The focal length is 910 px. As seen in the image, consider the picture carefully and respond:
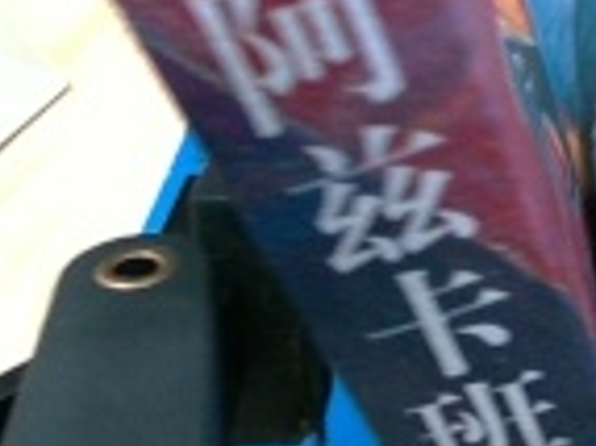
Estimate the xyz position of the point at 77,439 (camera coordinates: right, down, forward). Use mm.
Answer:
(-14, 14, 61)

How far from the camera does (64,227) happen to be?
27.0 centimetres

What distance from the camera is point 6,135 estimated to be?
0.30 metres

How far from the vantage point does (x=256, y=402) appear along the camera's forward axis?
8.9cm

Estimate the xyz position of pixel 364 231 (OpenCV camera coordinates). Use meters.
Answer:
(0.004, 0.000, 0.058)

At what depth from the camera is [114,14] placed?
1.109ft

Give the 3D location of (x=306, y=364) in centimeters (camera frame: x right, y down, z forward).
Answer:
(0.1, 1.3, 8.6)

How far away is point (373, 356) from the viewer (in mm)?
65

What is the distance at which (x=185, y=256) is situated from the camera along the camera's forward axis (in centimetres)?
8.1

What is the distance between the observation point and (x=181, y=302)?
75 millimetres

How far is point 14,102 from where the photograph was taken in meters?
0.31

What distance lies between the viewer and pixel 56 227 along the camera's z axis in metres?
0.27
